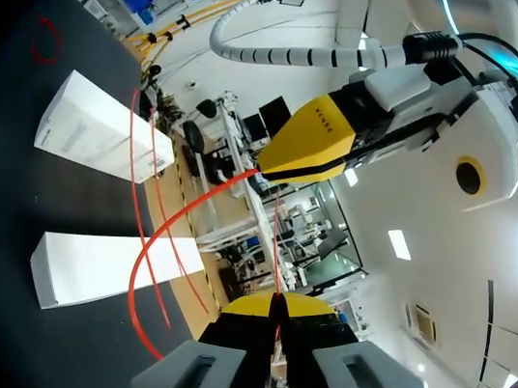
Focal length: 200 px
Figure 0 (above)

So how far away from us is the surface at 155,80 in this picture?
6 ft

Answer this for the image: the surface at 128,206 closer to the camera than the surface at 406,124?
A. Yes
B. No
B

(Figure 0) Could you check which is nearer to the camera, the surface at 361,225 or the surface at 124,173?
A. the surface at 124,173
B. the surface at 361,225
A

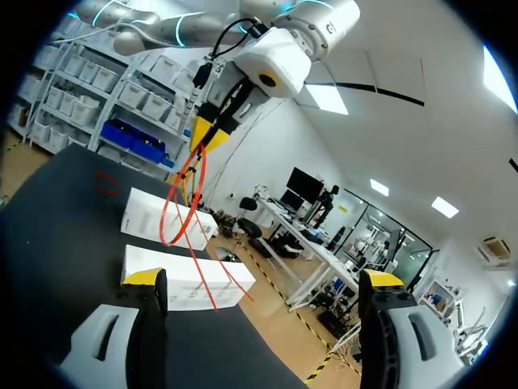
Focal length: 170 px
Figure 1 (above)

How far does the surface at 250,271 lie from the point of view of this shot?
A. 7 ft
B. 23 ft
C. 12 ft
A

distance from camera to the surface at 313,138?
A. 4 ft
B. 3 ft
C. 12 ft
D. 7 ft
C

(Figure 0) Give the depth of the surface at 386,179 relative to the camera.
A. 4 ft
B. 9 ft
B

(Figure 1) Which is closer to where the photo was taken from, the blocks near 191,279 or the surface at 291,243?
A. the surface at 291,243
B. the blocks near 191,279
B

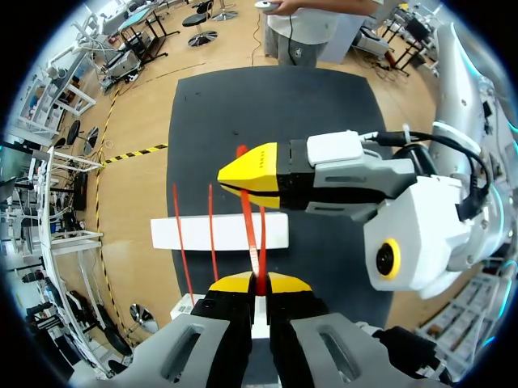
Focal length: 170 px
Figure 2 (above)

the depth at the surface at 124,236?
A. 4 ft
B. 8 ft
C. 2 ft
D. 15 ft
A

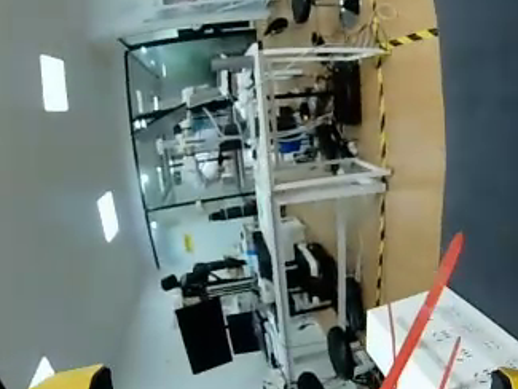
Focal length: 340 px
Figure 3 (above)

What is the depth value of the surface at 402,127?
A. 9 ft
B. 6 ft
B

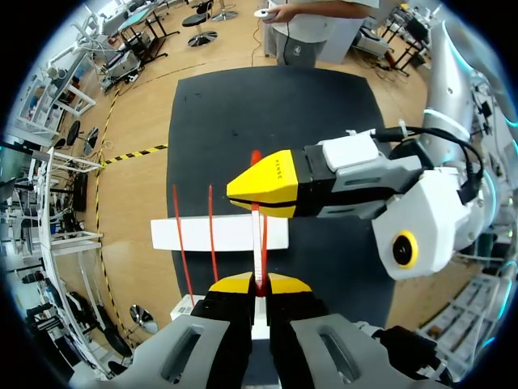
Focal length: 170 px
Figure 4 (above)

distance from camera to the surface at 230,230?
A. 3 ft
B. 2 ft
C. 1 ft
C

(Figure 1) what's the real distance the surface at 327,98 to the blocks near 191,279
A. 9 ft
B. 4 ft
A

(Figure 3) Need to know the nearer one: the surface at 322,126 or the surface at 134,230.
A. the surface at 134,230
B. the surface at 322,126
B

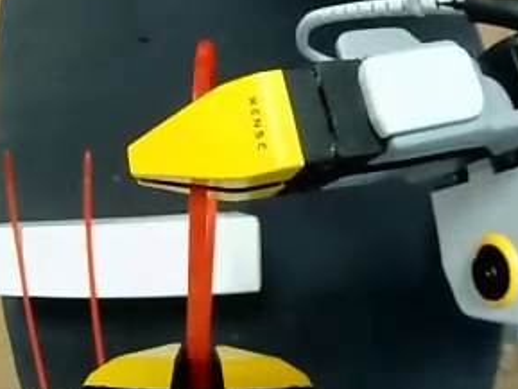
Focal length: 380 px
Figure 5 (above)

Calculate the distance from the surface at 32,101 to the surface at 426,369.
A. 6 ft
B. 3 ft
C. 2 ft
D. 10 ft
C

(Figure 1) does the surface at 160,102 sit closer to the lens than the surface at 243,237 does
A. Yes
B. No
A

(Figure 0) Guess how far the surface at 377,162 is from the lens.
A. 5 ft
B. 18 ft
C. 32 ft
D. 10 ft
D

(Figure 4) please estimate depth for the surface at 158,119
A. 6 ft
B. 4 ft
B

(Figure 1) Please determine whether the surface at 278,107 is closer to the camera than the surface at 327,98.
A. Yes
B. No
B

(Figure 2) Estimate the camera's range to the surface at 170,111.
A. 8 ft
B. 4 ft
B

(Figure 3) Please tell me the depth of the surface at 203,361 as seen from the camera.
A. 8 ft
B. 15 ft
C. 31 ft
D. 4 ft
A

